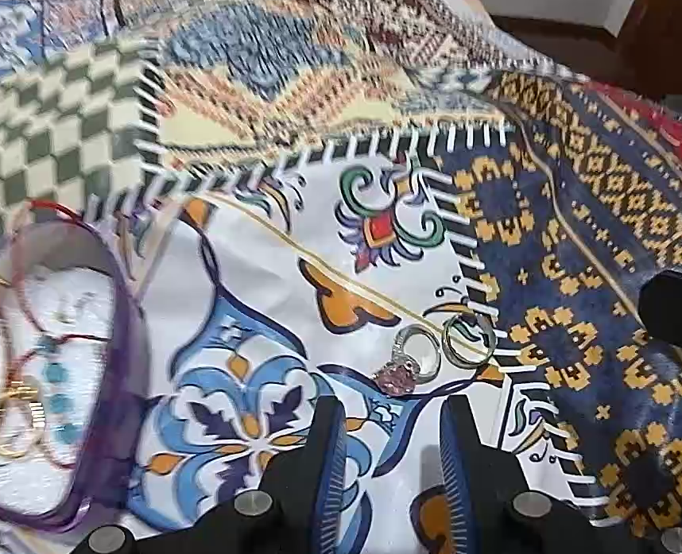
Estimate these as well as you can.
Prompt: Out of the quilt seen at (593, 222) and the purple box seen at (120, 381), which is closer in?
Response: The purple box

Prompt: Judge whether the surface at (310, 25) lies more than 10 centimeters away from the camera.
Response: Yes

